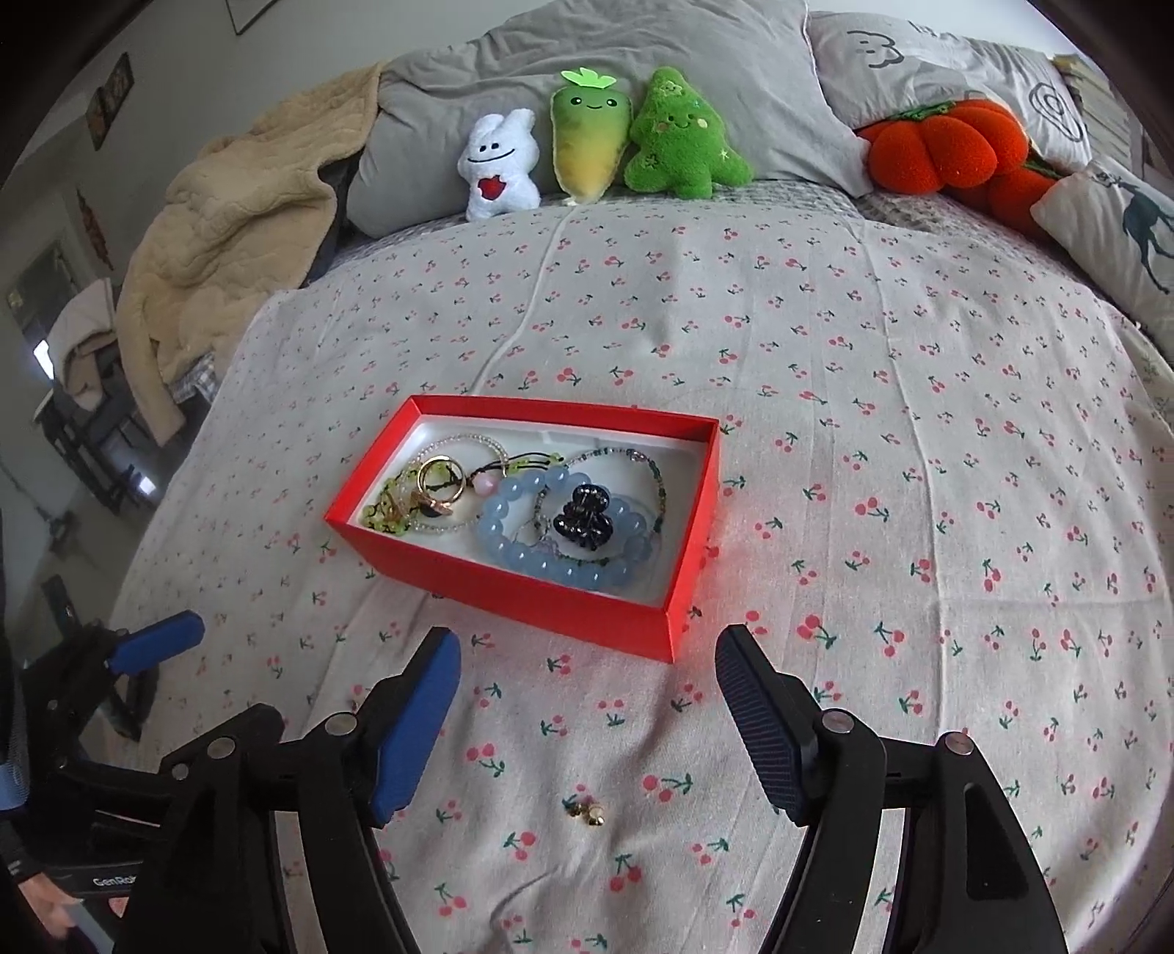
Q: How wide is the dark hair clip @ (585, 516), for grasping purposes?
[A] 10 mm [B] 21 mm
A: B
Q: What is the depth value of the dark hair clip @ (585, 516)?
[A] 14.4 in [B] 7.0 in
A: B
